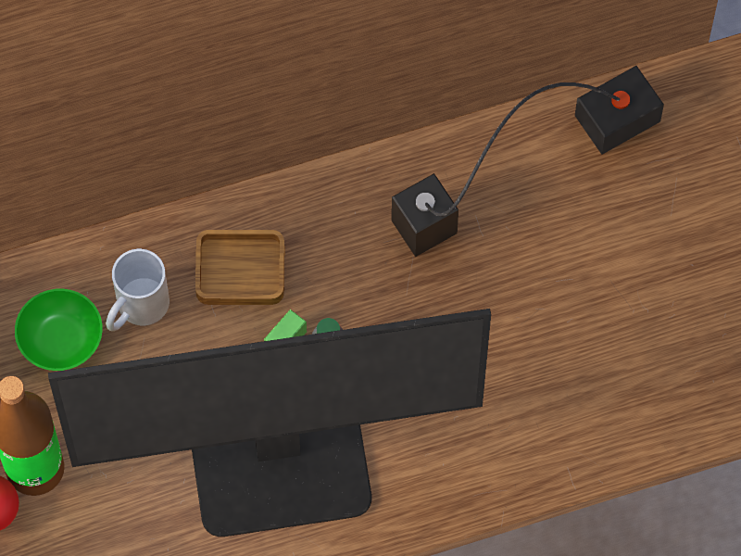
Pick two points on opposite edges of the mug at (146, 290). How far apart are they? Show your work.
Physical size ≈ 6.8 cm
Endpoints: (115, 290), (167, 290)
Size in the image = 167 - 115 = 52 px
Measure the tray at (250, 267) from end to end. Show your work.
Physical size ≈ 11.6 cm
Endpoints: (195, 267), (283, 267)
Size in the image = 283 - 195 = 88 px
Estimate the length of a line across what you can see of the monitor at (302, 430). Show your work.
Physical size ≈ 51.8 cm
Endpoints: (71, 464), (482, 404)
Size in the image = √((482 - 71)² + (464 - 404)²) = 415 px
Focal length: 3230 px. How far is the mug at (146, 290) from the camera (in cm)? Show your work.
Depth = focal length × physical size / size in the image = 3230 × 6.8 / 52 = 422.4 cm
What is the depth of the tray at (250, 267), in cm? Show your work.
Depth = focal length × physical size / size in the image = 3230 × 11.6 / 88 = 425.8 cm
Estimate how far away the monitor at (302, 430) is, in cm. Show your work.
Depth = focal length × physical size / size in the image = 3230 × 51.8 / 415 = 403.2 cm
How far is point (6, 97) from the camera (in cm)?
450.2
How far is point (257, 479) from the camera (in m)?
4.14
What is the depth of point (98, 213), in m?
4.96
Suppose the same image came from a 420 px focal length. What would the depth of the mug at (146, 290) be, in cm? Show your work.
Depth = focal length × physical size / size in the image = 420 × 6.8 / 52 = 54.9 cm
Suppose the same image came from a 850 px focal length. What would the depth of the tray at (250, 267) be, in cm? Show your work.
Depth = focal length × physical size / size in the image = 850 × 11.6 / 88 = 112.0 cm
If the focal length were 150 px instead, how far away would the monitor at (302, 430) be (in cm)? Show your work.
Depth = focal length × physical size / size in the image = 150 × 51.8 / 415 = 18.7 cm
